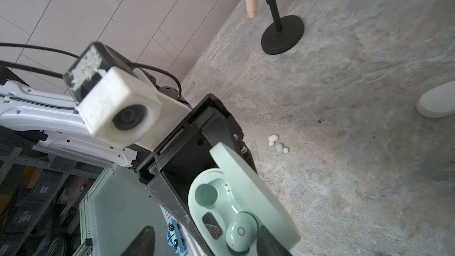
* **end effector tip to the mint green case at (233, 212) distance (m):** 0.024
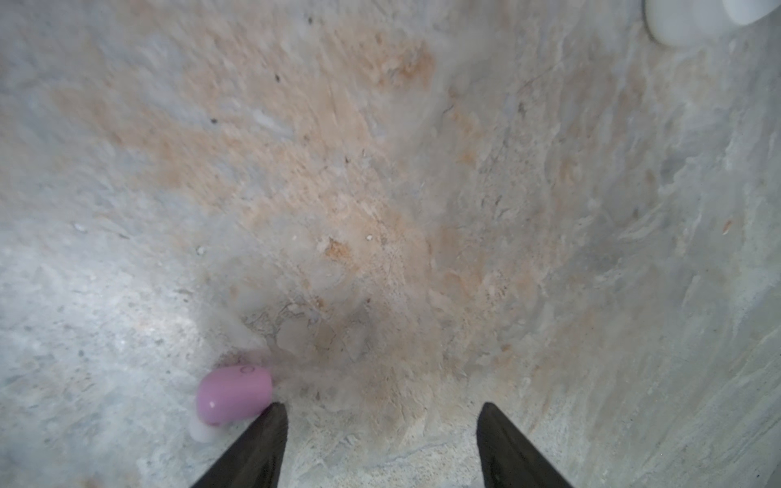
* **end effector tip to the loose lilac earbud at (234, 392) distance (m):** 0.048
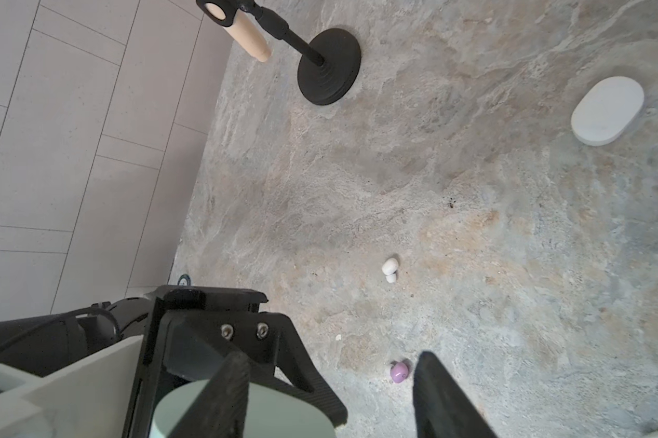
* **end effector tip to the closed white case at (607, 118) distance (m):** 0.342
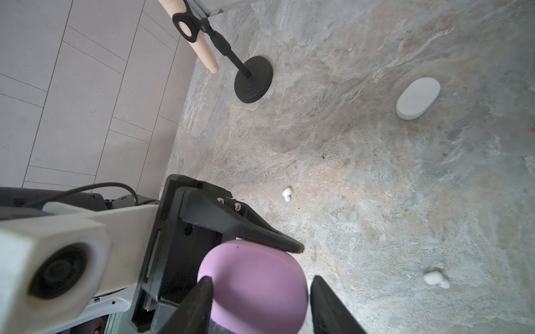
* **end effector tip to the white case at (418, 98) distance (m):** 0.363
